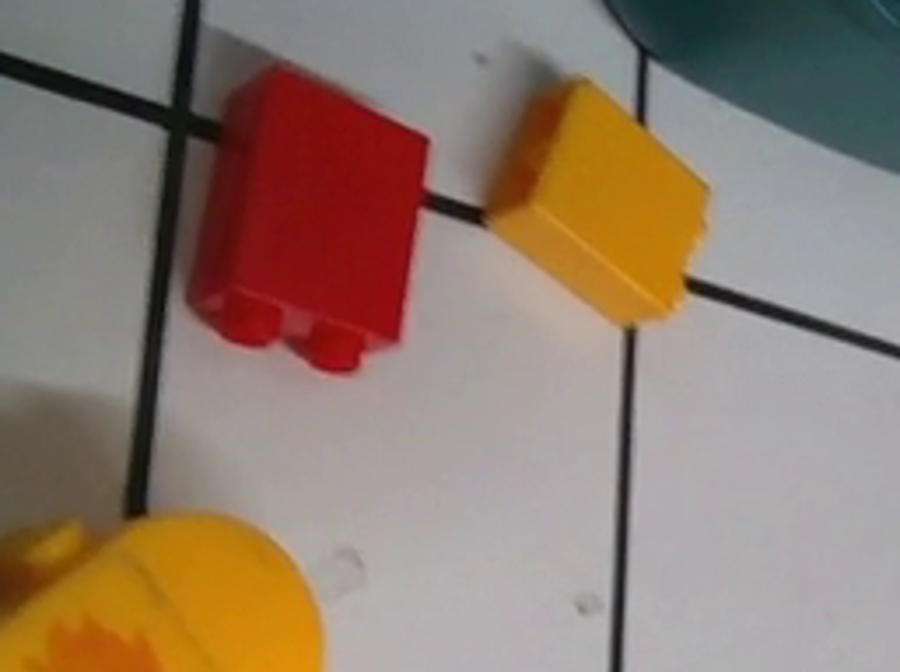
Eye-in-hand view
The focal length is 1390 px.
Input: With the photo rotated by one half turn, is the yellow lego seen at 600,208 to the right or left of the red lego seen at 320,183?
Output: left
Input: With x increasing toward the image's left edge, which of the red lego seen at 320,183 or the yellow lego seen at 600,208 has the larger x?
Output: the red lego
